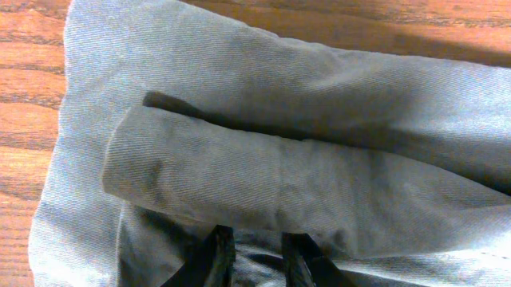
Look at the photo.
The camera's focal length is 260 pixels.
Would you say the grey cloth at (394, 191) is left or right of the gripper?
right
